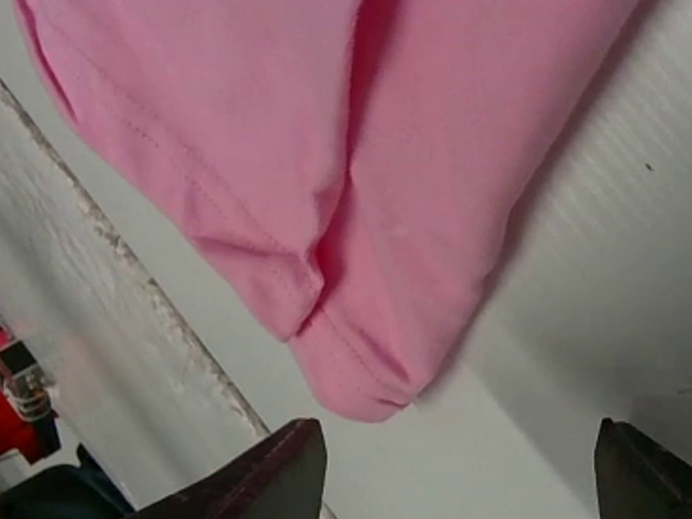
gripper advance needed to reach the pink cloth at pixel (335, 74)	0.046 m
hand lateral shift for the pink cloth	Left: 0.023 m
